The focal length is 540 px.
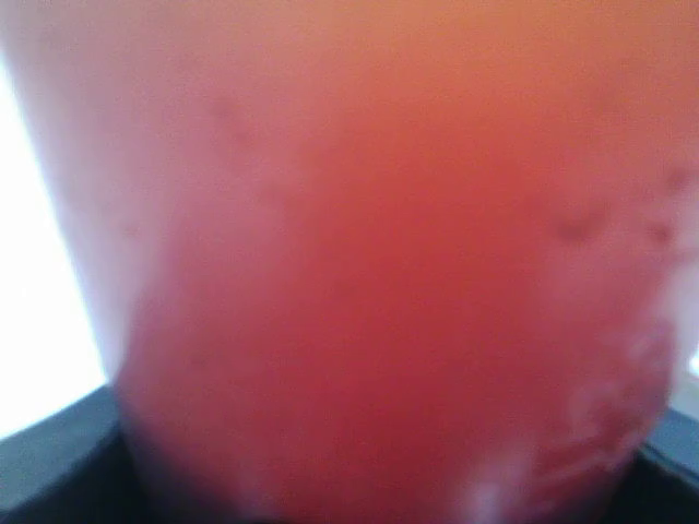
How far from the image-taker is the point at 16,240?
7.45 inches

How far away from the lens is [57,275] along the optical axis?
180mm

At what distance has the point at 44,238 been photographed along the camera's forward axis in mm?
193

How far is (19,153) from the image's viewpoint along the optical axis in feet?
0.765

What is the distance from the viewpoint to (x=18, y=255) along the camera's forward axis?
184 mm

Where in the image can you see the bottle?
(371, 250)
